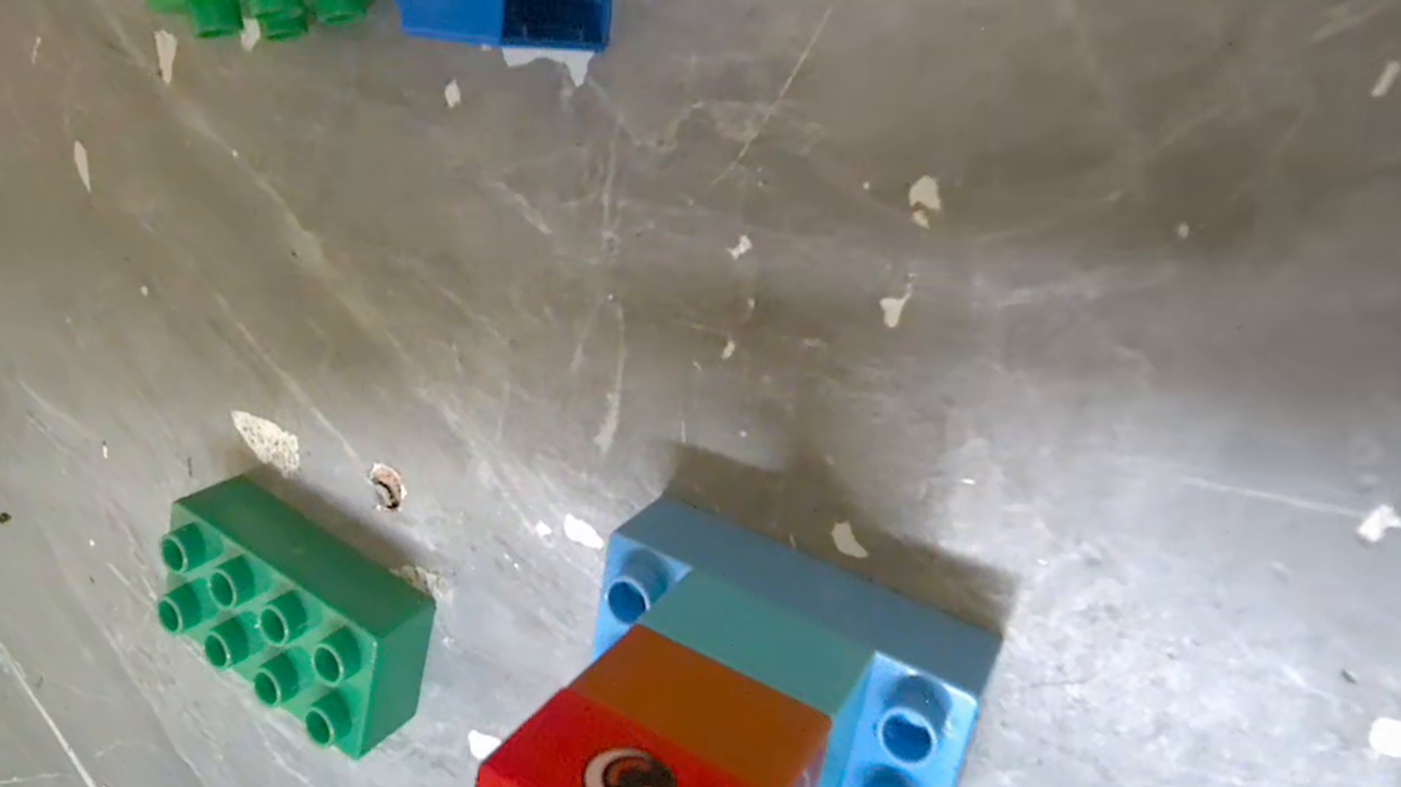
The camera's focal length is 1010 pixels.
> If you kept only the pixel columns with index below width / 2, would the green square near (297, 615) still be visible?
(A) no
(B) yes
(B)
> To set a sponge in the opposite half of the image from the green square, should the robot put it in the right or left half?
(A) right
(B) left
(A)
